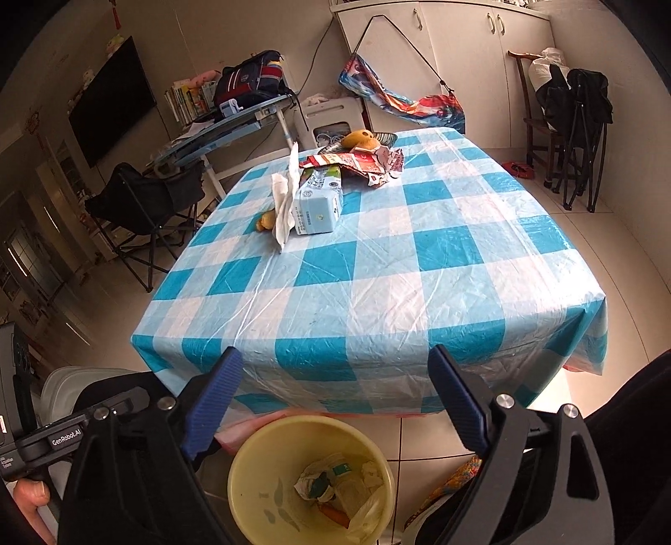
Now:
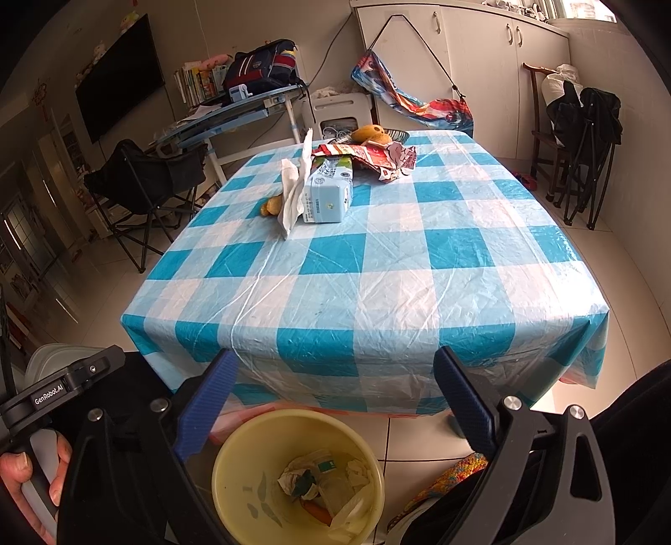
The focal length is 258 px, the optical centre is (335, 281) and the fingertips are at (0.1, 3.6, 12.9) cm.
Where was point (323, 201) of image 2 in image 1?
[313, 213]
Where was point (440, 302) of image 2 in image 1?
[428, 303]
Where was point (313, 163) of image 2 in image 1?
[302, 175]
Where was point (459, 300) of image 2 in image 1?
[447, 300]
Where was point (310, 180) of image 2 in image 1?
[298, 193]
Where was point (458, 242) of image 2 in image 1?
[446, 242]
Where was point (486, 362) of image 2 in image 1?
[480, 358]
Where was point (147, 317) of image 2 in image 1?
[155, 336]
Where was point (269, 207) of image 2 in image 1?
[263, 222]
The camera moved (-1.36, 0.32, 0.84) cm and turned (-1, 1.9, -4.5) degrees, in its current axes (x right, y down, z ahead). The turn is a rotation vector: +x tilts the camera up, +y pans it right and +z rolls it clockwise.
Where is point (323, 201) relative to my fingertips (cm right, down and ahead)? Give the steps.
Match in image 1: (313, 213)
Lens distortion: small
Corrected for the turn = (313, 213) rotated by (1, -1.9, 4.5) degrees = (310, 206)
Shift in x = 310 - 323 = -13 px
Pixels from centre = 310 - 335 = -25 px
Depth = (focal length * move right - pixels from centre * move ahead) / shift = (258 * (-1.36) - (-25) * 0.84) / (-13) = (-350.88 - (-21)) / (-13) = -329.88 / (-13) = 25.4 cm
Right of the camera ≈ -1.2 cm
Down from the camera ≈ -8.1 cm
Offset = (right, down, depth) - fingertips = (-1.2, -8.1, 25.4) - (0.1, 3.6, 12.9) = (-1.3, -11.7, 12.5) cm
Would closing now pinch that exact spot? no
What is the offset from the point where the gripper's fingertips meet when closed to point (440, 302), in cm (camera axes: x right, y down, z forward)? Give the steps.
Match in image 1: (428, 303)
Lens distortion: too large to triangulate
Depth ≈ 16.7 cm
Right of the camera ≈ 7.2 cm
Down from the camera ≈ 1.4 cm
Offset = (right, down, depth) - fingertips = (7.2, 1.4, 16.7) - (0.1, 3.6, 12.9) = (7.1, -2.2, 3.8) cm
Would closing now pinch that exact spot? no
